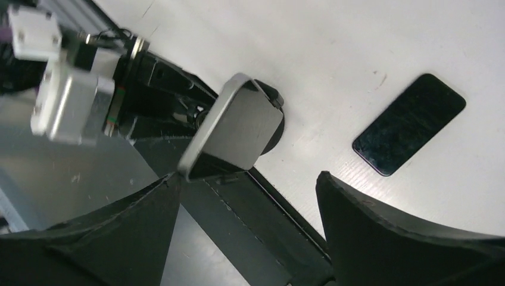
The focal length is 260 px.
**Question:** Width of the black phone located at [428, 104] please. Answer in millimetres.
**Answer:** Around 72 mm, I'd say.

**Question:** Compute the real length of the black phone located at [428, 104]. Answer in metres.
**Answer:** Probably 0.148 m.

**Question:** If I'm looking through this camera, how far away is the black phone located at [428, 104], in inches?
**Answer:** Roughly 13.9 in from the viewpoint.

